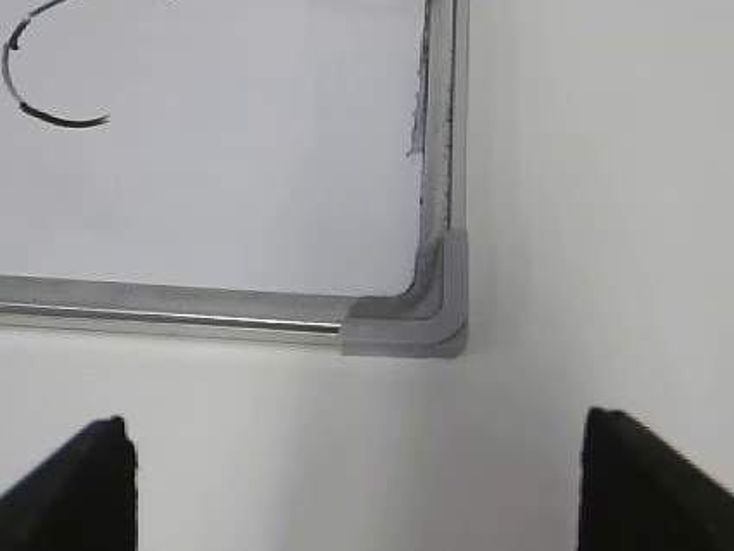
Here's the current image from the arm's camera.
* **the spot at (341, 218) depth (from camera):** 13 inches.
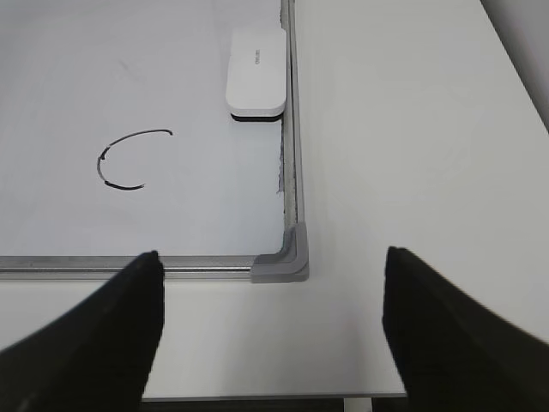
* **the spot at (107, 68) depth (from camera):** 19 inches.
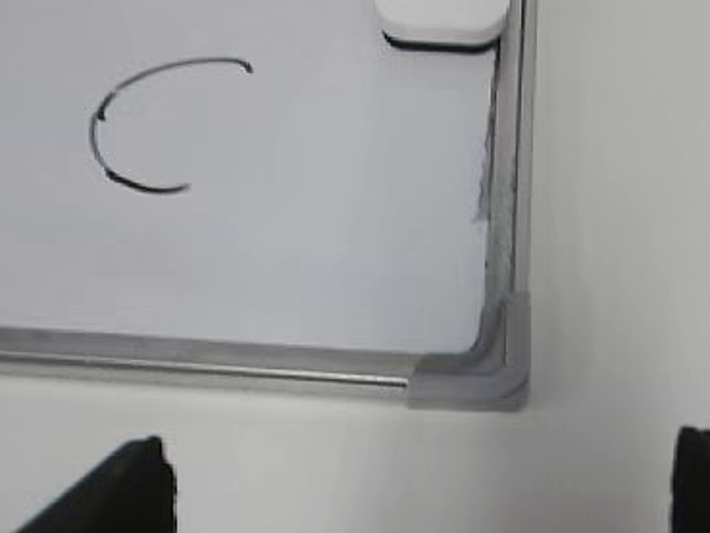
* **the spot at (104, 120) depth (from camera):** 17 inches.
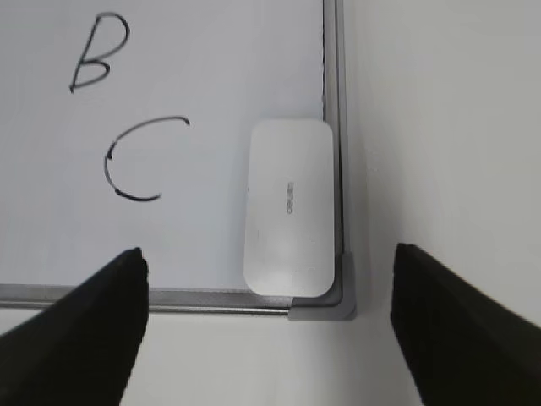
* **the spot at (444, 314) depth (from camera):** 4 inches.
